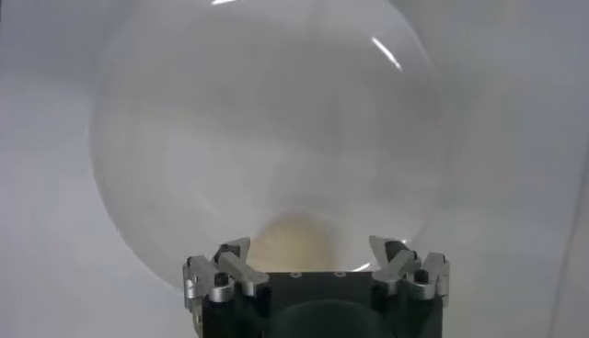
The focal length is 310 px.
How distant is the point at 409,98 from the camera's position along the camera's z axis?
0.277m

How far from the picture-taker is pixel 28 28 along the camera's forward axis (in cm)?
25.0

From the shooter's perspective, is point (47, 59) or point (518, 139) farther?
point (518, 139)

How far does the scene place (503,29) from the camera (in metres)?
0.298

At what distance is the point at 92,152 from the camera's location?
251 millimetres

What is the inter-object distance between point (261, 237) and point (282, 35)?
0.182m

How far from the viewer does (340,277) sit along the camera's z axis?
16.0cm

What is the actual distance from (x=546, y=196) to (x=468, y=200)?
8.9 cm

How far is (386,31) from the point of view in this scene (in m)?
0.267

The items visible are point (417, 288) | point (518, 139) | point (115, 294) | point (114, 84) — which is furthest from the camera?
point (518, 139)

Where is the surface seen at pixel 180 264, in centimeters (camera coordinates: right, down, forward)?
(-10.1, 7.9, 26.4)

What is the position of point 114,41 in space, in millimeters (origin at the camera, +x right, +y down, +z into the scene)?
(-147, -105, 243)

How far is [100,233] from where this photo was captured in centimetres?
26.9

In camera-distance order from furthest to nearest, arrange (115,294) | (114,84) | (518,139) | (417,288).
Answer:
(518,139) → (115,294) → (114,84) → (417,288)

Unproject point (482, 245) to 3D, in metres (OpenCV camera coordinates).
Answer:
(0.195, 0.077, 0.319)

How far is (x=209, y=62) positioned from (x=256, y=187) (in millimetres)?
116

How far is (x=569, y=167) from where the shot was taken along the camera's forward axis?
1.051 feet

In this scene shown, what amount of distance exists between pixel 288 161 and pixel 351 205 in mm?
71

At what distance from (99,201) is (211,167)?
0.101m

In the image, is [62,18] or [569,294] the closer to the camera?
[62,18]

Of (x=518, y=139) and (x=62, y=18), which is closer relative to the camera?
(x=62, y=18)

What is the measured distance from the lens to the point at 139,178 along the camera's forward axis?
264mm

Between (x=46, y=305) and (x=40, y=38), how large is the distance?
0.760 feet
